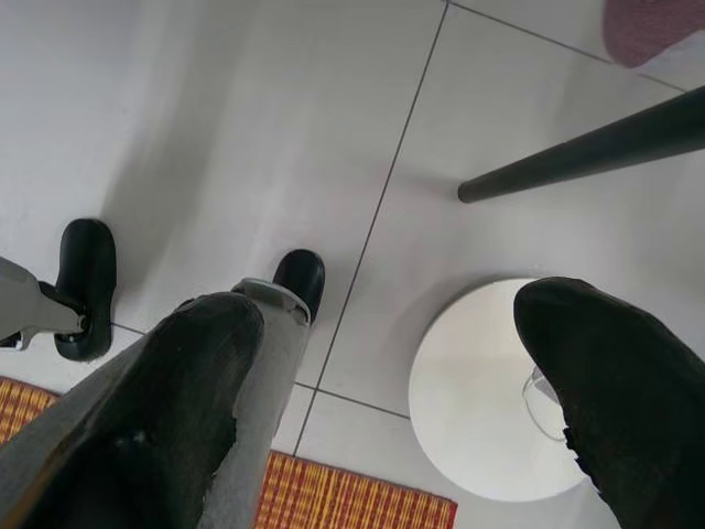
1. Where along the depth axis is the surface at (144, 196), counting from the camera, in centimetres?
61 centimetres
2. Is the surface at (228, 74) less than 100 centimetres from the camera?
yep
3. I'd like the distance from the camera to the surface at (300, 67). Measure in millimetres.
606 millimetres
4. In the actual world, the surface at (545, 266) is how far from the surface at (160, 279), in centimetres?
53 centimetres
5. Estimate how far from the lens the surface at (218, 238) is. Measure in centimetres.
61 centimetres
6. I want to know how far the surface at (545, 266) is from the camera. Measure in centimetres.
63 centimetres
